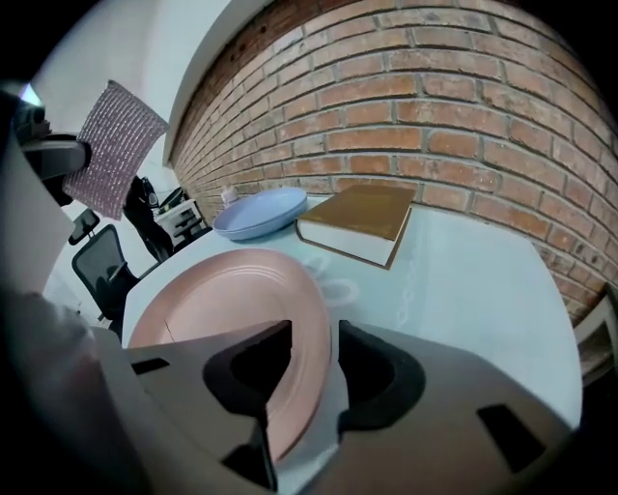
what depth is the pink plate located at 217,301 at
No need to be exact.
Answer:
I'd estimate 0.16 m.
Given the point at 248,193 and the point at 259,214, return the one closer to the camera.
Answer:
The point at 259,214 is the nearer one.
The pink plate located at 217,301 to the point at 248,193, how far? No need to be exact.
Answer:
Straight line: 0.68 m.
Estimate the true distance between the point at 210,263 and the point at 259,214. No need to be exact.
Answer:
Best guess: 0.26 m.
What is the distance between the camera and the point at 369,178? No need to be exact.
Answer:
Its depth is about 0.33 m.
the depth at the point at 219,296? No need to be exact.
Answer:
Looks like 0.16 m.
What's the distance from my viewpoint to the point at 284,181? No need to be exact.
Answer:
Somewhere near 0.51 m.
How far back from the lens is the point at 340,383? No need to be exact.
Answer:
Around 0.09 m.
